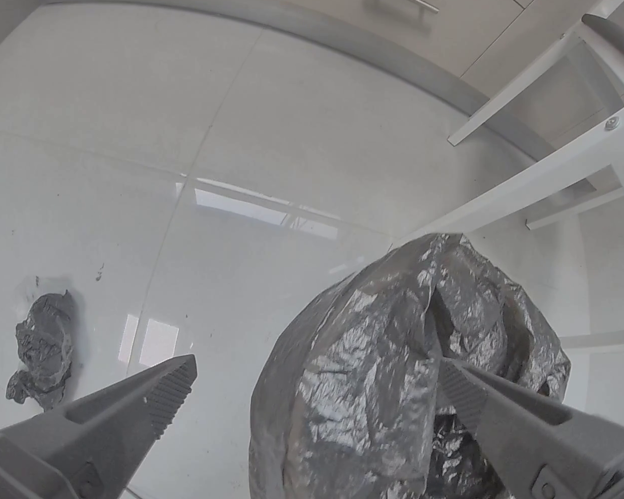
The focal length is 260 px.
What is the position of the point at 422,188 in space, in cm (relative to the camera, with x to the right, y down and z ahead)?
(23.1, -12.7, 50.8)

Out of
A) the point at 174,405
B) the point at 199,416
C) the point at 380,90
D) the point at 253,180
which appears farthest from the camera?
the point at 380,90

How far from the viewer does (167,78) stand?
41.0 cm

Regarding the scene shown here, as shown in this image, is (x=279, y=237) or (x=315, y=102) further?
(x=315, y=102)

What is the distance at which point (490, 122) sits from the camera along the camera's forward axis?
0.622 m

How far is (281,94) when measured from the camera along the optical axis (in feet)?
1.541

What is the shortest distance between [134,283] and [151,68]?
0.432 metres

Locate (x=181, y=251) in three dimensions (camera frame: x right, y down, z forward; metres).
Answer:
(-0.191, 0.004, 0.357)

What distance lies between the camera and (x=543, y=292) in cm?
56.5

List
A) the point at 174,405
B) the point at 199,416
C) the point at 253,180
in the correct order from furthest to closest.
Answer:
1. the point at 253,180
2. the point at 199,416
3. the point at 174,405

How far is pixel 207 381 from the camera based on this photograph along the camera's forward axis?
12.82 inches

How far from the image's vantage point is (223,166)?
40.5 cm

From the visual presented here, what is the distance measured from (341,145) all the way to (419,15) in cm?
32.9

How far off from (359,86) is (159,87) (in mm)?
435

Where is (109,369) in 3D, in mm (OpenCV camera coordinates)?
(-281, 171, 289)

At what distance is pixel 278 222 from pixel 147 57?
467mm

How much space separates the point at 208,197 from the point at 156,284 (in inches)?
6.03

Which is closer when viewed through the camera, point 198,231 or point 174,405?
point 174,405

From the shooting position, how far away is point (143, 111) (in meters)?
0.384

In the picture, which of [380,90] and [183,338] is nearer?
[183,338]

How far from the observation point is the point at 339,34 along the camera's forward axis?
50.6cm

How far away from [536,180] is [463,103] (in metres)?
0.569

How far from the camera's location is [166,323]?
12.93 inches
